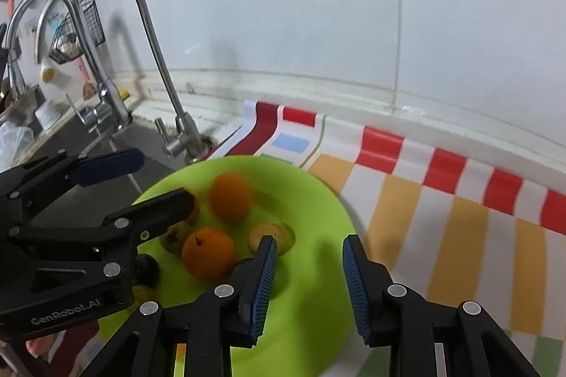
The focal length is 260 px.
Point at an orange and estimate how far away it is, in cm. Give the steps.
Pixel: (230, 196)
Opposite edges: (210, 187), (251, 207)
Size in the image = sqrt((251 - 210)^2 + (207 - 187)^2) = 46 px
Physical size: about 3.6 cm
Depth = focal length * physical size / size in the image = 260 * 3.6 / 46 = 20.3 cm
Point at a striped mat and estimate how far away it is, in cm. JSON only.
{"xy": [492, 220], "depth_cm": 18.5}
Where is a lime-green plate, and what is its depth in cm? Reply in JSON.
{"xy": [327, 203], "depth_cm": 19.5}
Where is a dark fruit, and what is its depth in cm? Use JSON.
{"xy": [147, 270], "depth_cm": 15.7}
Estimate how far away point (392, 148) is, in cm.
24.3
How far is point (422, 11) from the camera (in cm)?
16.5
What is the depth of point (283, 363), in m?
0.118
